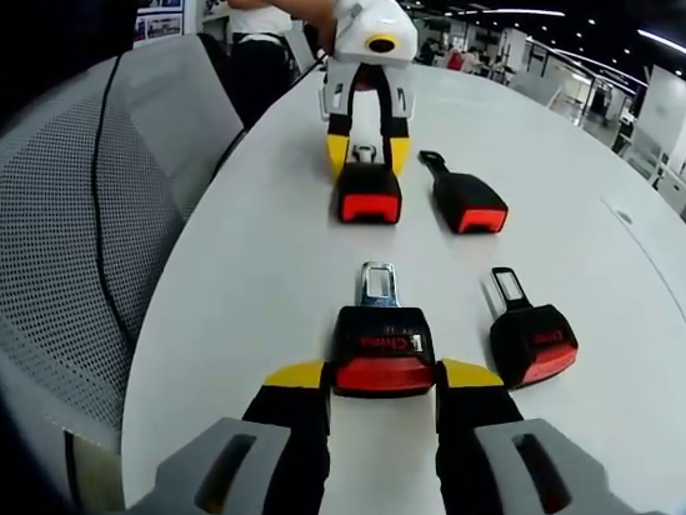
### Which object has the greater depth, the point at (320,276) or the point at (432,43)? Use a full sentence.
Ranking the point at (320,276) and the point at (432,43) by depth, the farther comes out as the point at (432,43).

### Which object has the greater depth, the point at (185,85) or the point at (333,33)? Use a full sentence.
Ranking the point at (185,85) and the point at (333,33) by depth, the farther comes out as the point at (185,85).

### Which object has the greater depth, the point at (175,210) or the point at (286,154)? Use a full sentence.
Ranking the point at (175,210) and the point at (286,154) by depth, the farther comes out as the point at (286,154).

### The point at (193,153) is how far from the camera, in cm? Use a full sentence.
The range from the camera to the point at (193,153) is 28.4 cm.

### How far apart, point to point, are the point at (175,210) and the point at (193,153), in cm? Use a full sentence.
The real-world distance between the point at (175,210) and the point at (193,153) is approximately 8.6 cm.

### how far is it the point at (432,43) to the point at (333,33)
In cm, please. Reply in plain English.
Straight-line distance, the point at (432,43) to the point at (333,33): 613.1 cm.

